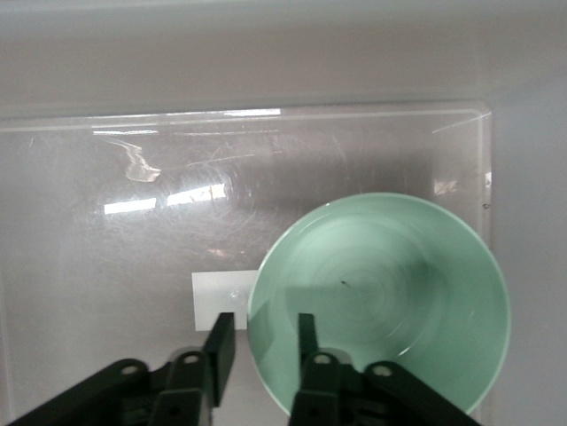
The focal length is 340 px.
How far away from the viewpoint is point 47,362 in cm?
20.7

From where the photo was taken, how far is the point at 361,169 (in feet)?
0.646

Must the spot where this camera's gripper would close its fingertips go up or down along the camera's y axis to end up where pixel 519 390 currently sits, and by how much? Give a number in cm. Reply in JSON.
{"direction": "down", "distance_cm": 3.3}

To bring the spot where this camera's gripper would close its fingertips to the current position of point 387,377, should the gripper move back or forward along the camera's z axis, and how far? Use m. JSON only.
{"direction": "back", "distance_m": 0.058}

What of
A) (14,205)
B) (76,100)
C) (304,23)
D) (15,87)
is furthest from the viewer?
(14,205)

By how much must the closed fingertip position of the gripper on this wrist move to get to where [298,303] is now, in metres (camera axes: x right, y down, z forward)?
(0.017, -0.011, 0.039)

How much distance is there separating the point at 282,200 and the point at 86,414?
0.134 meters

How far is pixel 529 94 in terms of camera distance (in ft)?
0.549

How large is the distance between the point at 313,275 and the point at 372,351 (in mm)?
58

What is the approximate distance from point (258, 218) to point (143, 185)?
70mm

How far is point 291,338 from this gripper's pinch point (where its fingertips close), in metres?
0.038

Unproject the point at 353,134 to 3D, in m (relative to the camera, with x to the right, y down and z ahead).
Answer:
(0.038, -0.047, 0.195)

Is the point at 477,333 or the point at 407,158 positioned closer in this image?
the point at 477,333

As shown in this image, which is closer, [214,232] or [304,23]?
[304,23]

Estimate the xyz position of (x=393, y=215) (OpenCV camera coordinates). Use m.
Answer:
(0.058, -0.001, 0.184)

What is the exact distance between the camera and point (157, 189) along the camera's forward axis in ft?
0.652

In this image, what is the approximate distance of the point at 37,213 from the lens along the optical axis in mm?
200

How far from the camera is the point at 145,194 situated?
0.653 feet

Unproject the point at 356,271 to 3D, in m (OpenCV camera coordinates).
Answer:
(0.041, 0.032, 0.202)

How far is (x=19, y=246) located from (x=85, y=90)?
0.108m

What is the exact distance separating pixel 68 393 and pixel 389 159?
178mm

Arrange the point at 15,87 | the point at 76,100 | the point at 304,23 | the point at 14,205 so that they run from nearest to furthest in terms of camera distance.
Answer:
the point at 304,23
the point at 15,87
the point at 76,100
the point at 14,205

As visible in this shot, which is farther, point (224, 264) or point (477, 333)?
point (224, 264)

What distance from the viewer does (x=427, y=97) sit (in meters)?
0.189

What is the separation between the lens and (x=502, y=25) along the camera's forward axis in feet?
0.376

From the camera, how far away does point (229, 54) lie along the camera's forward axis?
0.129 m

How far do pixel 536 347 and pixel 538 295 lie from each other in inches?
1.06
